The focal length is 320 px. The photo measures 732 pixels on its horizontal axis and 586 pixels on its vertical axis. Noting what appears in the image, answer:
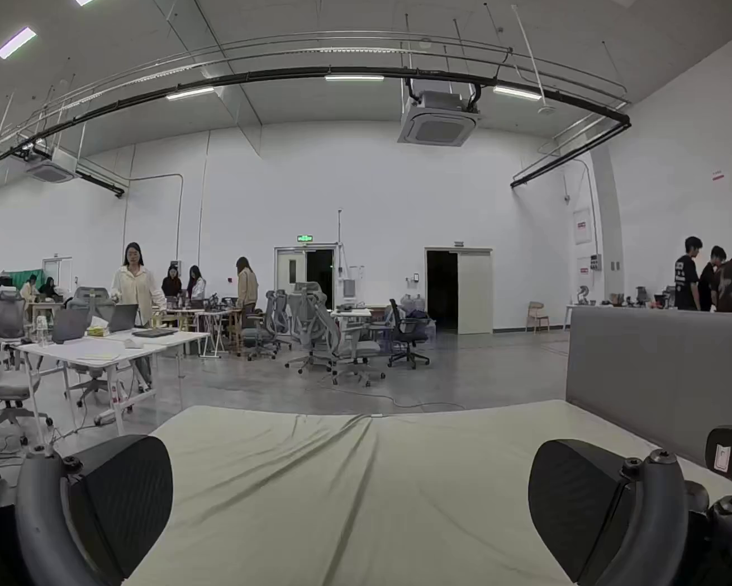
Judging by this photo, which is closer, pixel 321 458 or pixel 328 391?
pixel 321 458

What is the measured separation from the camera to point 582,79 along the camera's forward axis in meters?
4.263

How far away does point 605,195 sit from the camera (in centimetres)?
596.0

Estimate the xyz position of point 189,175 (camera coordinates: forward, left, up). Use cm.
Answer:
(697.9, 453.1, 301.1)

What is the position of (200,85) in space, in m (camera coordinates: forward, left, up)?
(3.188, 2.132, 2.693)

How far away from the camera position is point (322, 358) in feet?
13.766

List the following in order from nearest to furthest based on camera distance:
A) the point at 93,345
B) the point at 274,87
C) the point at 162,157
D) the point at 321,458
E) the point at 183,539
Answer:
the point at 183,539 → the point at 321,458 → the point at 93,345 → the point at 274,87 → the point at 162,157

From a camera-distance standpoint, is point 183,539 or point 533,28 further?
point 533,28

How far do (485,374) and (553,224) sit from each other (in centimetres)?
539.9

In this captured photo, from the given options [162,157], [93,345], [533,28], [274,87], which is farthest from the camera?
[162,157]

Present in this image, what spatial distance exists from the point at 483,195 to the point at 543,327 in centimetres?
358.4

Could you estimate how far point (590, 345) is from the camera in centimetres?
129.9

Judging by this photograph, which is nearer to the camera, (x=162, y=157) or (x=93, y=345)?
(x=93, y=345)

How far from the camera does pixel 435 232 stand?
7.183 meters

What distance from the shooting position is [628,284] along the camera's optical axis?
5.781 meters

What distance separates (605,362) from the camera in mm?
1171

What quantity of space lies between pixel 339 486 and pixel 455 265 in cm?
696.2

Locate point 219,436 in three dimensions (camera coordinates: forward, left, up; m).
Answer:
(1.127, 0.590, -0.594)

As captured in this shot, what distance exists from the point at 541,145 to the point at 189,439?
30.683 ft

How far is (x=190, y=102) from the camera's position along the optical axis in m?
5.527

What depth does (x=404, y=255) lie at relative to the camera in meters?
7.159

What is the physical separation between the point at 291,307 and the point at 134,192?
265.22 inches

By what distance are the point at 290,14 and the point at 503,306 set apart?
732.9cm
